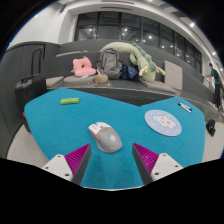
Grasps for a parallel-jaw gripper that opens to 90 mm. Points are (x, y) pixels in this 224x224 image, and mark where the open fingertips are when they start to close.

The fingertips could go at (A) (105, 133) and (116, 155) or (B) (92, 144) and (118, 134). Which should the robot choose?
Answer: B

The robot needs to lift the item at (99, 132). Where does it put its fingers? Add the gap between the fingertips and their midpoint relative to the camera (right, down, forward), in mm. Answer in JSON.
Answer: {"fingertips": [[98, 150], [121, 137]], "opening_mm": 85, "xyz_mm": [-4, 91, 240]}

